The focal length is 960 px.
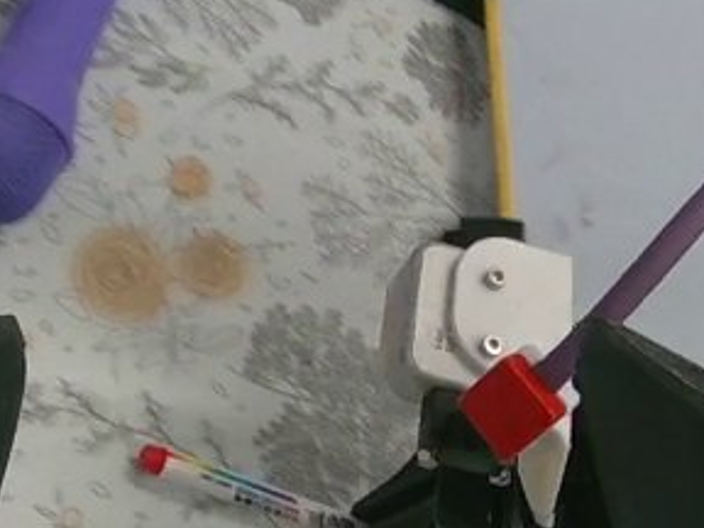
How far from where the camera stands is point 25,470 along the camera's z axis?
32.8 cm

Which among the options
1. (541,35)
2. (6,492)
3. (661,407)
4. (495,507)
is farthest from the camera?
(541,35)

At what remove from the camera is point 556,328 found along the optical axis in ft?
0.807

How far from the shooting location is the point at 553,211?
0.465 m

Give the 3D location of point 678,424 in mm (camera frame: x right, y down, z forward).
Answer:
(38, 18, 113)

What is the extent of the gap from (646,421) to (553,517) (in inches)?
6.39

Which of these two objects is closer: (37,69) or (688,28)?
(37,69)

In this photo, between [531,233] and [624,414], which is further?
[531,233]

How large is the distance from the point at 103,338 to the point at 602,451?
25.2 centimetres

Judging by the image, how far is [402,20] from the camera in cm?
50.7

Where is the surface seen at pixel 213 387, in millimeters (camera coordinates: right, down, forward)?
(-55, 48, 379)

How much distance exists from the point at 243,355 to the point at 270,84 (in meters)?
0.131

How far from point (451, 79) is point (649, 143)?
10.8cm

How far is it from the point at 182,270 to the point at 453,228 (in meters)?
0.153

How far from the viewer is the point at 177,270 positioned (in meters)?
0.384

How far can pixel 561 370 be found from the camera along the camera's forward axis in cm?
22.9

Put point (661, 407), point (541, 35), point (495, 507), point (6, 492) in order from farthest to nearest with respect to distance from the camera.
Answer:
point (541, 35), point (6, 492), point (495, 507), point (661, 407)

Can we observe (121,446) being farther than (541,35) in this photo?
No

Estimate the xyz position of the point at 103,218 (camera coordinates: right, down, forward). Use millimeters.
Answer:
(-98, -18, 373)

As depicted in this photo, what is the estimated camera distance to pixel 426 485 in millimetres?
338

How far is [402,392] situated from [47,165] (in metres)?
0.157

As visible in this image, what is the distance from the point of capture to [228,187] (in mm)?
411

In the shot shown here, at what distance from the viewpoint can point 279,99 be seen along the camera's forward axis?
443mm
